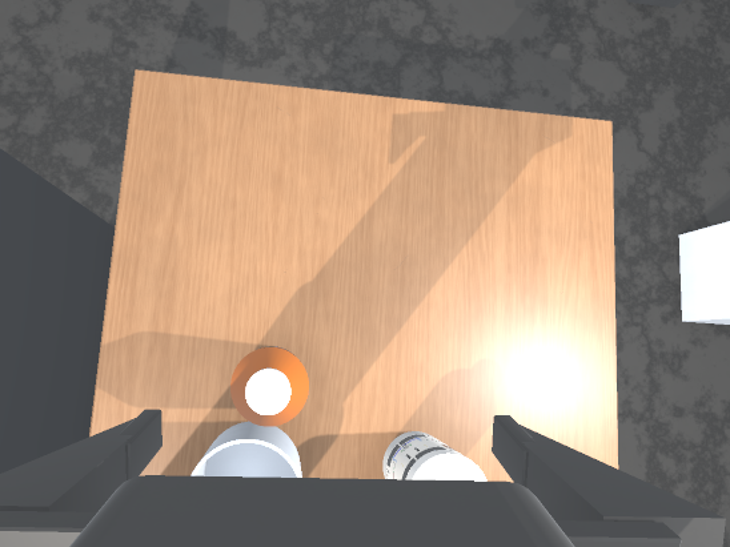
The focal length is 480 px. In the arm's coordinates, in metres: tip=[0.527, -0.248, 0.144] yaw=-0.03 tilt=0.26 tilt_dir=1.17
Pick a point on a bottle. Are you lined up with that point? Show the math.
Bottle: pixel (269, 386)
Spot straight below the gripper: (302, 382)
Error right in the picture ≈ -0.023 m
Error up in the picture ≈ 0.000 m
Picture right, in the arm's axes = (cos(yaw), sin(yaw)) = (cos(-0.03), sin(-0.03)) = (1.000, -0.030)
Picture up, in the arm's axes = (-sin(yaw), cos(yaw)) = (0.030, 1.000)
Move = error right × picture right + error up × picture up = -0.023 × (1.000, -0.030) + 0.000 × (0.030, 1.000) = (-0.023, 0.001) m
Goal = tip + move = (0.527, -0.248) + (-0.023, 0.001) = (0.504, -0.247) m
Length of the move = √((-0.023)² + 0.001²) = 0.023 m
Lined up (within 0.02 m)? 0.023 ≥ 0.02, so no
